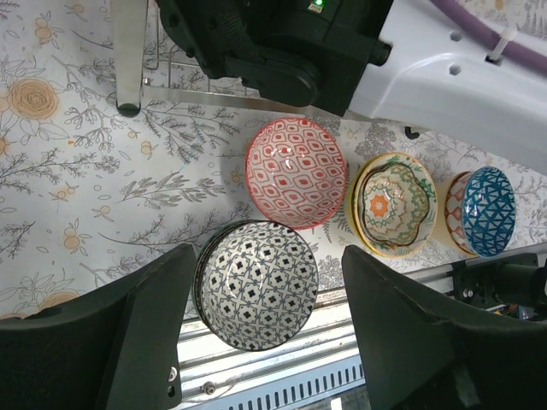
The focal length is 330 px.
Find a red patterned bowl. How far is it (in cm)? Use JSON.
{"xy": [295, 166], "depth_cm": 39.4}
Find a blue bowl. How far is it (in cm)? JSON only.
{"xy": [489, 209], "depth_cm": 45.5}
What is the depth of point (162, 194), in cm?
34.7
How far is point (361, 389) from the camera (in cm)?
42.7
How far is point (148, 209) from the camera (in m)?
0.340
